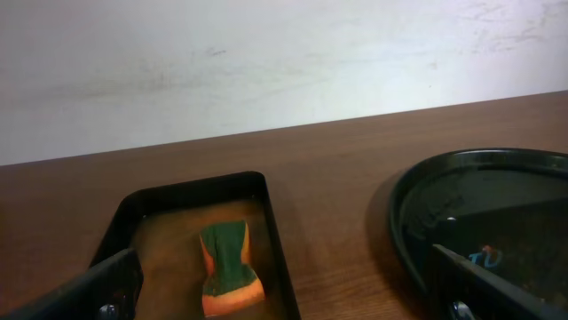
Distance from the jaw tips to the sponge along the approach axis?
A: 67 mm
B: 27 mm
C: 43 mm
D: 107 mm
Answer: D
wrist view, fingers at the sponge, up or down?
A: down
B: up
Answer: A
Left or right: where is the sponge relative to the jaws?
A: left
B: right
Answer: A
